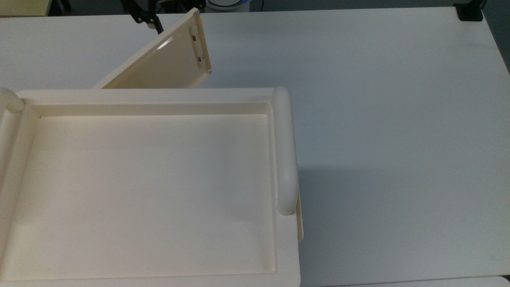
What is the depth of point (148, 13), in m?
0.580
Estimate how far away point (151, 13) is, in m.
0.580
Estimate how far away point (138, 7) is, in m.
0.591
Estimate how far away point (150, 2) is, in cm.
56.2
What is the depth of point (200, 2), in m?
0.578
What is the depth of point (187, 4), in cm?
57.8
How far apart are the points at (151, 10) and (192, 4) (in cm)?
6.6
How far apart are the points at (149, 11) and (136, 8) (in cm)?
2.1
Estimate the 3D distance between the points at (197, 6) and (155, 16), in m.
0.074
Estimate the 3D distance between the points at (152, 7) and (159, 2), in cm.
1.4
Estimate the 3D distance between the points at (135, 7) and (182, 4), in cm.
7.5
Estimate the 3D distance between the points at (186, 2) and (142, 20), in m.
0.081
